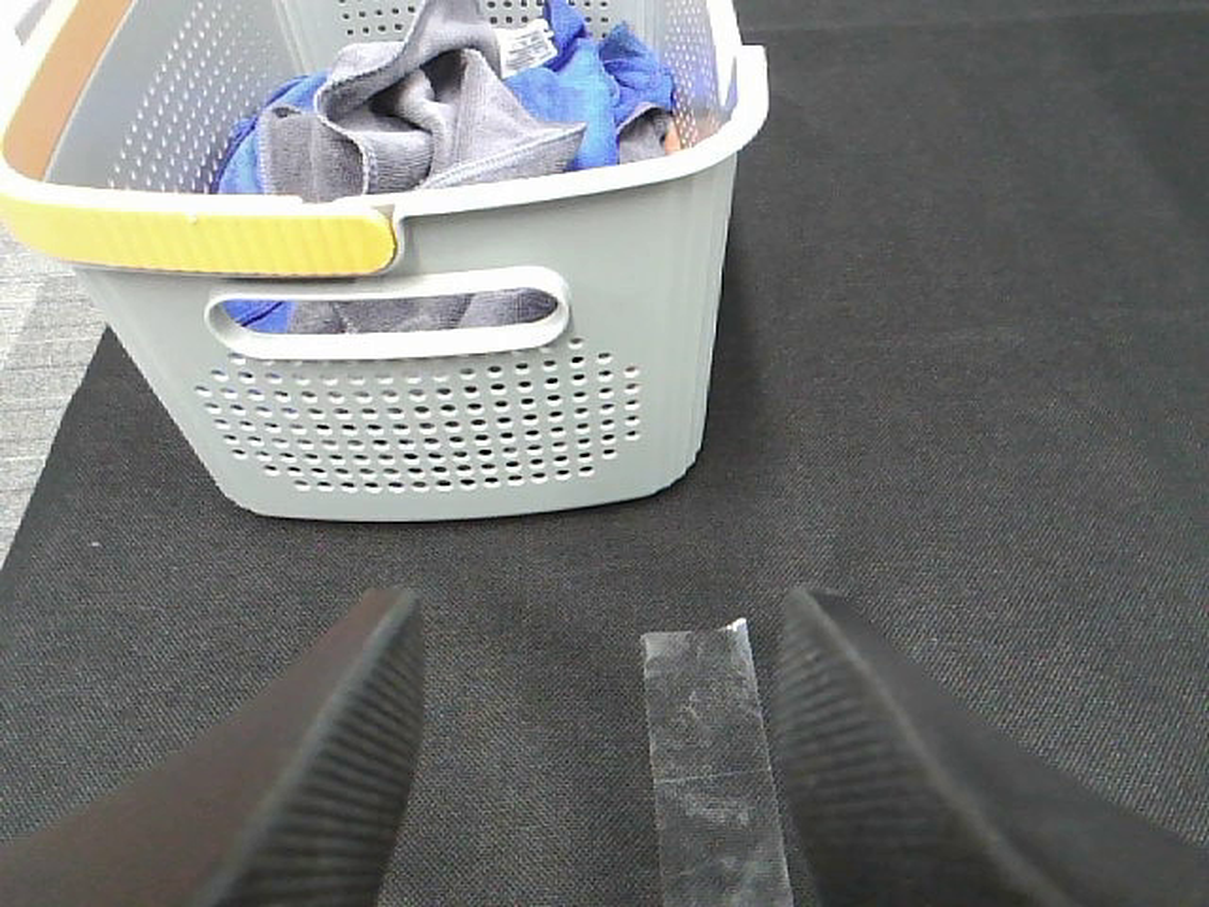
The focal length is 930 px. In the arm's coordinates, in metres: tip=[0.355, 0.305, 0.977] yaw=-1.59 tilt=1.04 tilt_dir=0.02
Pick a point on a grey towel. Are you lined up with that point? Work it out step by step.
Grey towel: pixel (425, 104)
Where the gripper would land, going straight down: below the image
Offset right in the image ≈ -0.079 m
Offset up in the image ≈ 0.304 m
Image right, in the arm's axes = (cos(yaw), sin(yaw)) = (cos(-1.59), sin(-1.59)) = (-0.019, -1.000)
Image up, in the arm's axes = (-sin(yaw), cos(yaw)) = (1.000, -0.019)
Move = offset right × image right + offset up × image up = -0.079 × (-0.019, -1.000) + 0.304 × (1.000, -0.019) = (0.306, 0.073) m
New position = tip + move = (0.355, 0.305) + (0.306, 0.073) = (0.661, 0.378) m
Distance to move = √(0.306² + 0.073²) = 0.315 m
Lined up (within 0.02 m)? 0.315 ≥ 0.02, so no
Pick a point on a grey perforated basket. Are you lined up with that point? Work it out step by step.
Grey perforated basket: pixel (456, 405)
Where the gripper would land, going straight down: below the image
Offset right in the image ≈ -0.061 m
Offset up in the image ≈ 0.175 m
Image right, in the arm's axes = (cos(yaw), sin(yaw)) = (cos(-1.59), sin(-1.59)) = (-0.019, -1.000)
Image up, in the arm's axes = (-sin(yaw), cos(yaw)) = (1.000, -0.019)
Move = offset right × image right + offset up × image up = -0.061 × (-0.019, -1.000) + 0.175 × (1.000, -0.019) = (0.176, 0.058) m
New position = tip + move = (0.355, 0.305) + (0.176, 0.058) = (0.531, 0.363) m
Distance to move = √(0.176² + 0.058²) = 0.185 m
Lined up (within 0.02 m)? 0.185 ≥ 0.02, so no
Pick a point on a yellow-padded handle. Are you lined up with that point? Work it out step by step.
Yellow-padded handle: pixel (210, 227)
Where the gripper would land, going straight down: below the image
Offset right in the image ≈ -0.120 m
Offset up in the image ≈ 0.171 m
Image right, in the arm's axes = (cos(yaw), sin(yaw)) = (cos(-1.59), sin(-1.59)) = (-0.019, -1.000)
Image up, in the arm's axes = (-sin(yaw), cos(yaw)) = (1.000, -0.019)
Move = offset right × image right + offset up × image up = -0.120 × (-0.019, -1.000) + 0.171 × (1.000, -0.019) = (0.173, 0.117) m
New position = tip + move = (0.355, 0.305) + (0.173, 0.117) = (0.528, 0.422) m
Distance to move = √(0.173² + 0.117²) = 0.209 m
Lined up (within 0.02 m)? 0.209 ≥ 0.02, so no
